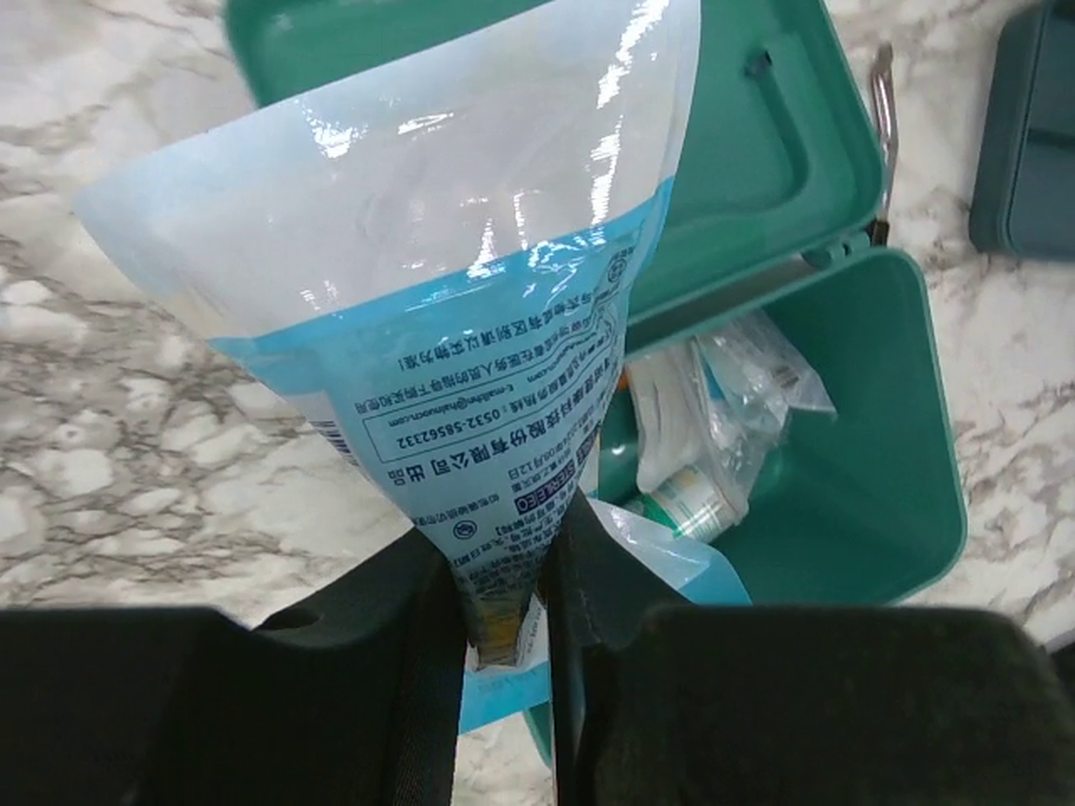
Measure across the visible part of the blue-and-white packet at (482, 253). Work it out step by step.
True size ≈ 7.3 cm
Edges: (307, 417), (699, 53)
Size in pixels = √((699 − 307)² + (417 − 53)²) = 535 px
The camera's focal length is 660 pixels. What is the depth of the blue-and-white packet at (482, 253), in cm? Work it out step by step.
Distance = focal length × true size / size in pixels = 660 × 7.3 / 535 = 9.0 cm
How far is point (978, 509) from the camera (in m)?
0.473
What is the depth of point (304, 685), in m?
0.045
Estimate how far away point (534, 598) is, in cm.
11.8
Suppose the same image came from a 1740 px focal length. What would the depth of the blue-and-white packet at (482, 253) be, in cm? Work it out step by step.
Distance = focal length × true size / size in pixels = 1740 × 7.3 / 535 = 23.7 cm
